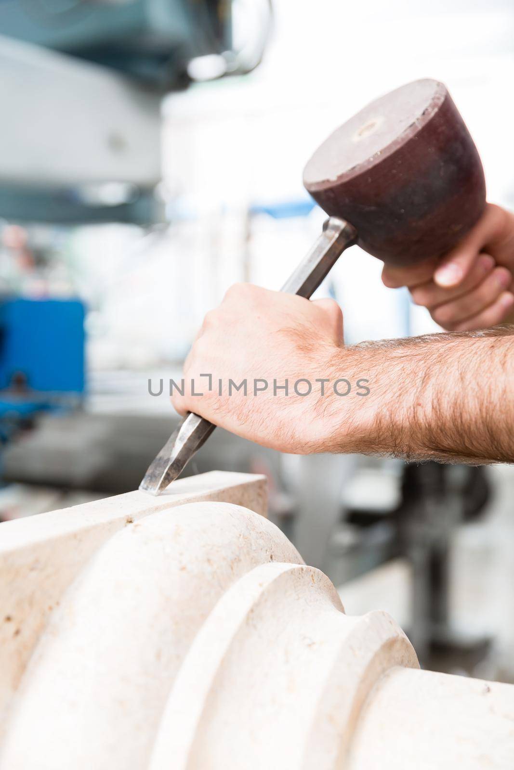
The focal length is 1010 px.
* **the chisel blade near (177, 454) depth:** 25 in
* **the point at (337, 399) camera range:** 24 in
* **the point at (85, 596)/the point at (356, 200) closer to camera:** the point at (85, 596)
* **estimated depth of the point at (156, 564):** 20 in
* **real distance the chisel blade near (177, 454) to the point at (356, 200):** 9 in
* **Distance (the point at (156, 564), the point at (337, 399)):** 7 in
